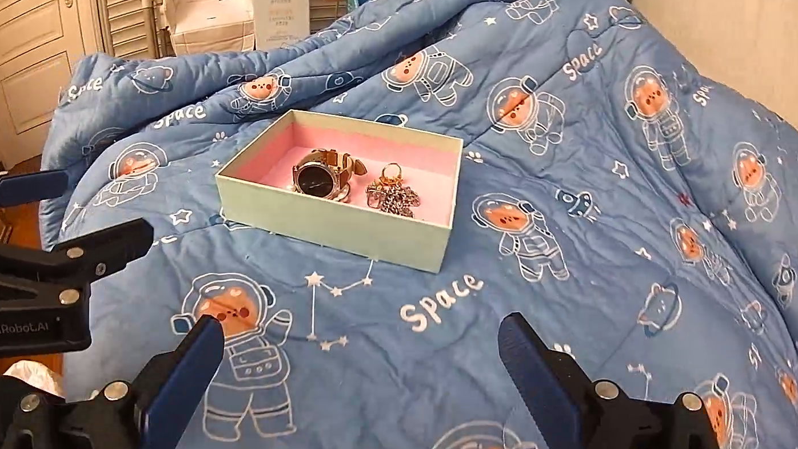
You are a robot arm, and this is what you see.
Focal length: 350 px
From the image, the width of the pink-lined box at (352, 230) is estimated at 22 cm.
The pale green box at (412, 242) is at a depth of 26 cm.
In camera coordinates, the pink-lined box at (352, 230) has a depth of 27 cm.
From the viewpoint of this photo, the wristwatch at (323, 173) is 32 cm away.
